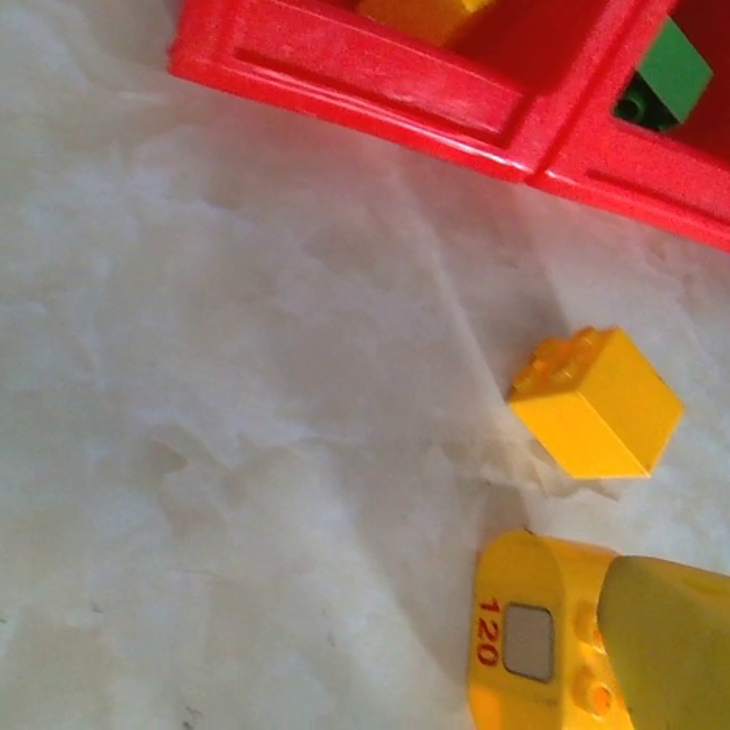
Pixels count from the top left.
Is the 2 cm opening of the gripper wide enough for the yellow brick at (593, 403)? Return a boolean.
false
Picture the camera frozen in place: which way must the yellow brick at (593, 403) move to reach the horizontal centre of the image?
left
